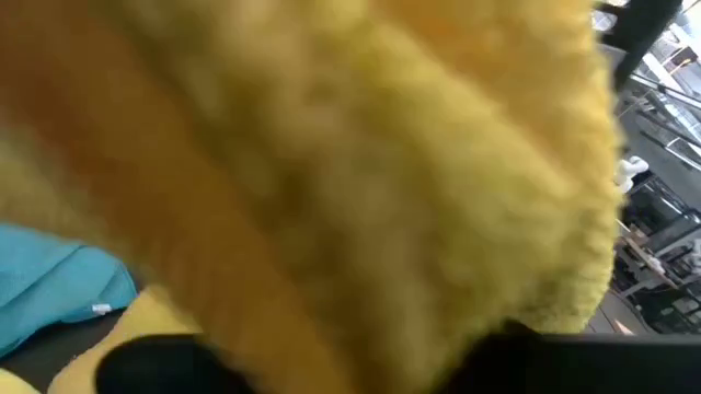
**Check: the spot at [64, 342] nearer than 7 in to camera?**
No

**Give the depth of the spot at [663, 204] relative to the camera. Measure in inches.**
171.4 in

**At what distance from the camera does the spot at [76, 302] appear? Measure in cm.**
39.1 cm

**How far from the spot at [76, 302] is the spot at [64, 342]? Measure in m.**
0.043 m

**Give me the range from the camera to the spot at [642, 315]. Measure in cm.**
472.4 cm

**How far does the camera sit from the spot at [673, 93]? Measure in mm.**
4018 mm

